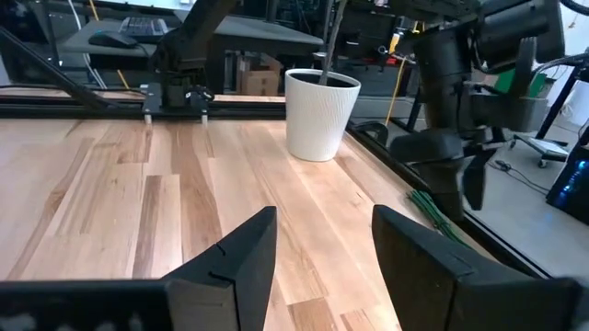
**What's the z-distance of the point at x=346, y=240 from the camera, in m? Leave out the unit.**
0.359

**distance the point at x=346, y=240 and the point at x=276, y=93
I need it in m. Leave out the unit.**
3.150

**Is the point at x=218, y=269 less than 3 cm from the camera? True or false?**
False.

